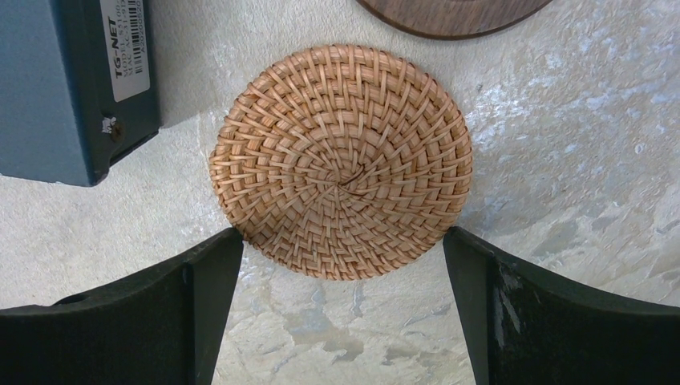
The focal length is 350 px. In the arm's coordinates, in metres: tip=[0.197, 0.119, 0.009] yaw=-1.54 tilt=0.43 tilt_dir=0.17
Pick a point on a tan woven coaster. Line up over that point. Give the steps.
Tan woven coaster: pixel (341, 160)
Where the gripper would land: (342, 233)
Gap right in the picture ≈ 0.000 m
Gap up in the picture ≈ 0.035 m
Picture right, in the arm's axes = (cos(yaw), sin(yaw)) = (cos(-1.54), sin(-1.54)) = (0.031, -1.000)
Picture up, in the arm's axes = (-sin(yaw), cos(yaw)) = (1.000, 0.031)
Move = gap right × picture right + gap up × picture up = 0.000 × (0.031, -1.000) + 0.035 × (1.000, 0.031) = (0.035, 0.001) m
New position = tip + move = (0.197, 0.119) + (0.035, 0.001) = (0.232, 0.120) m
Length of the move = √(0.035² + 0.001²) = 0.035 m
Lined up before moving (within 0.02 m)? 0.035 ≥ 0.02, so no
